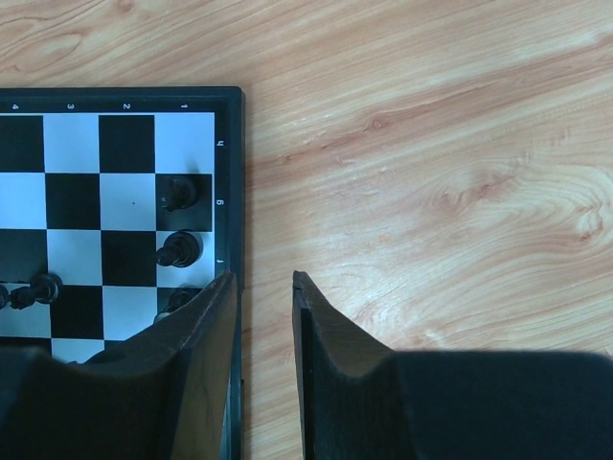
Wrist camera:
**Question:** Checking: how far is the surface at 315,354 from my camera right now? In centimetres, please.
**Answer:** Depth: 7.7 centimetres.

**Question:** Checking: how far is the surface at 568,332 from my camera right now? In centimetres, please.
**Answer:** Depth: 24.8 centimetres.

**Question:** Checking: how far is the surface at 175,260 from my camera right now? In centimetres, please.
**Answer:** Depth: 19.9 centimetres.

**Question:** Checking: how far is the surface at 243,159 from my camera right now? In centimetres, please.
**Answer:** Depth: 22.8 centimetres.

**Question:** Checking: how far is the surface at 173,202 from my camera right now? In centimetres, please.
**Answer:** Depth: 19.8 centimetres.

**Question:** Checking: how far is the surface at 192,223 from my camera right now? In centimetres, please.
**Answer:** Depth: 22.3 centimetres.

